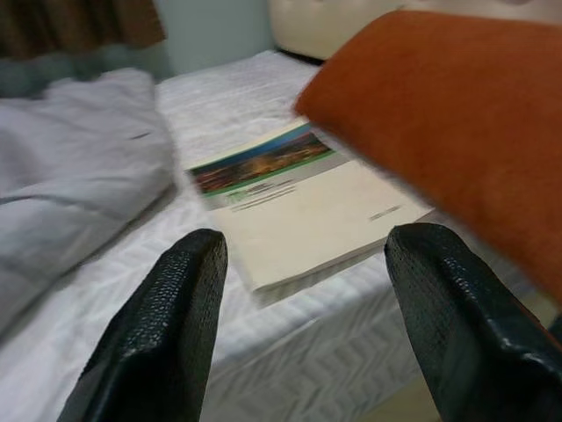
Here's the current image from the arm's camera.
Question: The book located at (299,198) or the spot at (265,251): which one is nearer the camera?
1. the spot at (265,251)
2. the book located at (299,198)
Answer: 1.

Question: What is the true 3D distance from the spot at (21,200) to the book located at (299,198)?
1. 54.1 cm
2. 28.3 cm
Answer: 2.

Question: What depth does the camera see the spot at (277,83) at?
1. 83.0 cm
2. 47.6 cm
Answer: 1.

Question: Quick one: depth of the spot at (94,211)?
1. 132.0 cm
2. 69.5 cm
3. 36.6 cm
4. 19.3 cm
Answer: 3.

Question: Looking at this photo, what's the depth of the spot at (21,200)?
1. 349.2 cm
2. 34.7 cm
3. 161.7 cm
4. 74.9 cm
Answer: 2.

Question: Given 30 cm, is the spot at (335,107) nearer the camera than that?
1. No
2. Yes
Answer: 1.

